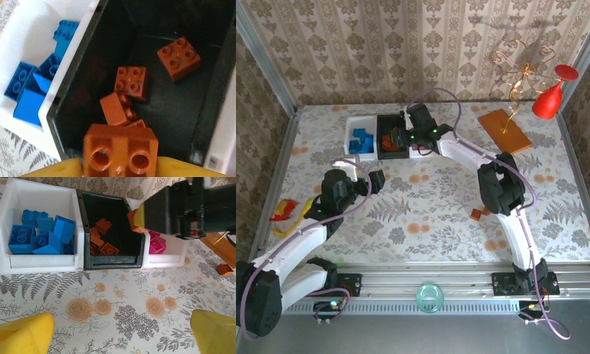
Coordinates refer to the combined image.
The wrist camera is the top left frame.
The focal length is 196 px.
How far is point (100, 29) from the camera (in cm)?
17.6
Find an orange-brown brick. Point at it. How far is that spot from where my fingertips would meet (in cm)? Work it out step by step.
Where the fingertips would meet: at (118, 167), depth: about 9.3 cm
Orange-brown brick: at (120, 163), depth: about 8.3 cm
Forward = object depth - fingertip depth = 8.3 - 9.3 = -1.0 cm
Right of the fingertips: about 0.1 cm
Down from the fingertips: about -0.6 cm
Total distance = sqrt(forward^2 + right^2 + down^2) = sqrt((-1.0)^2 + 0.1^2 + (-0.6)^2) = 1.2 cm
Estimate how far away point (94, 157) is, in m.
0.084
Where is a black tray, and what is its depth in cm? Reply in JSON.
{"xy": [179, 3], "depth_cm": 16.4}
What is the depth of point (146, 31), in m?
0.227
